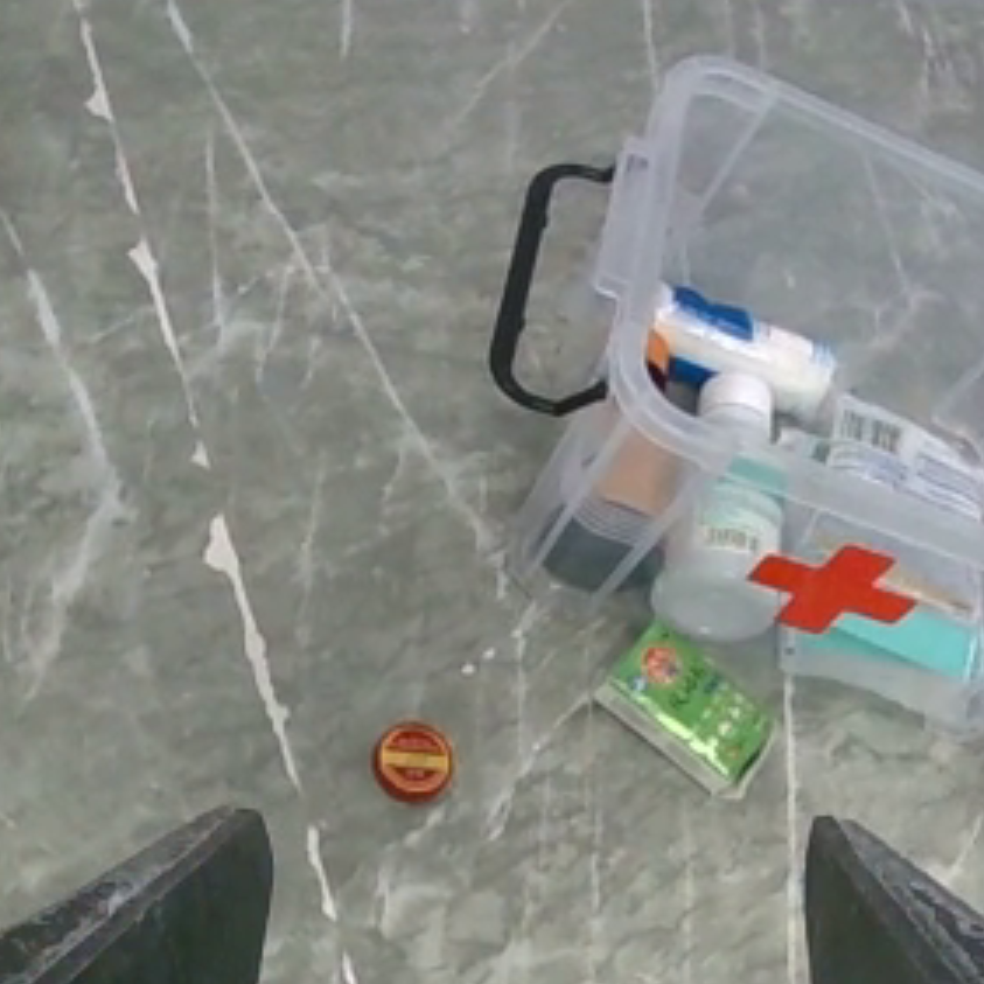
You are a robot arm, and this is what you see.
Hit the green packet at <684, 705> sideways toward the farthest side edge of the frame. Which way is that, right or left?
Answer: left
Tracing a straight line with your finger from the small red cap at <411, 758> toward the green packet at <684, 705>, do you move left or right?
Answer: right
